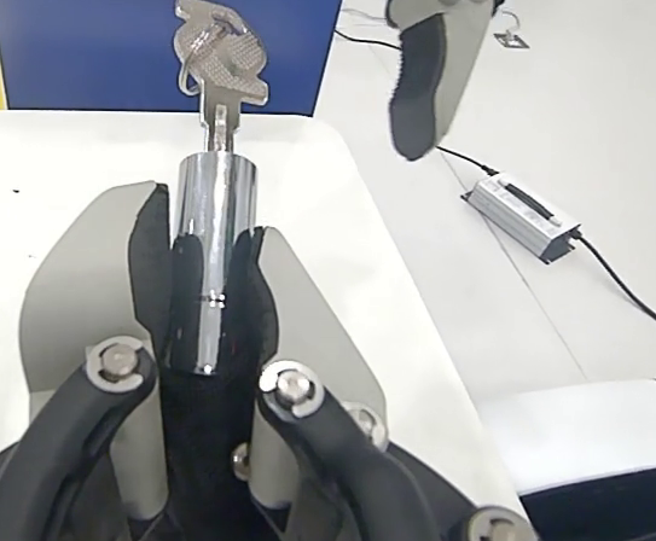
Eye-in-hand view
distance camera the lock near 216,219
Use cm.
~11.8 centimeters

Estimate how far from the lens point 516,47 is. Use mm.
~2548 millimeters

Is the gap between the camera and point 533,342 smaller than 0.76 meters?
no

